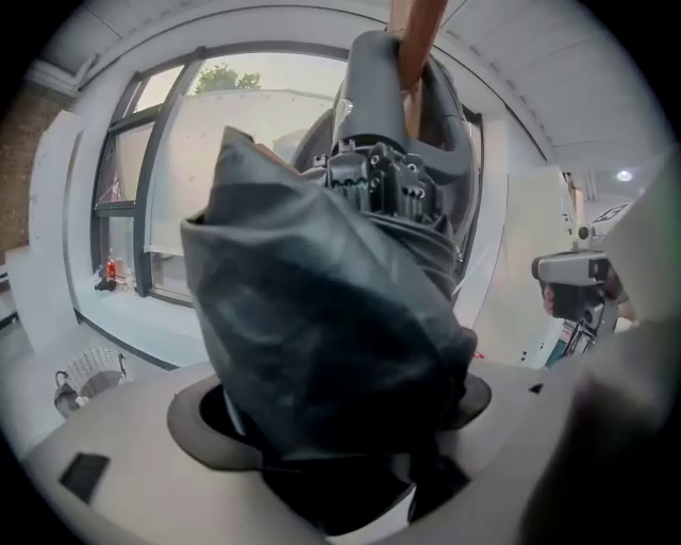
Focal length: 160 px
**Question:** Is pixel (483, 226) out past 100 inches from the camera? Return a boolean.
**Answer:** false

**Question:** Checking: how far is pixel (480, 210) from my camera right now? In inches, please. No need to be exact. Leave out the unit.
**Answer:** 42

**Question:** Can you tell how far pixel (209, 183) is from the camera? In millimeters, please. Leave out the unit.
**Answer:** 802

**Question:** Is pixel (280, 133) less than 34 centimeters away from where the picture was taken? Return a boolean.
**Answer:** false

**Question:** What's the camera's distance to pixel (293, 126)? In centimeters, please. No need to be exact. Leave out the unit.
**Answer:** 80

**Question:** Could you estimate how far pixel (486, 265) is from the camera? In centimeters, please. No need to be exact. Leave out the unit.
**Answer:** 100

